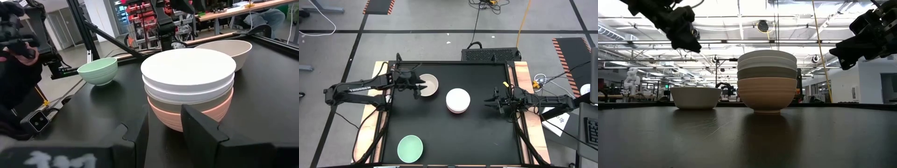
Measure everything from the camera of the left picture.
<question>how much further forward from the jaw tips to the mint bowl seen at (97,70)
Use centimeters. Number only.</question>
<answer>39.4</answer>
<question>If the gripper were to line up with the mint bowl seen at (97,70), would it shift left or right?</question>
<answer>left</answer>
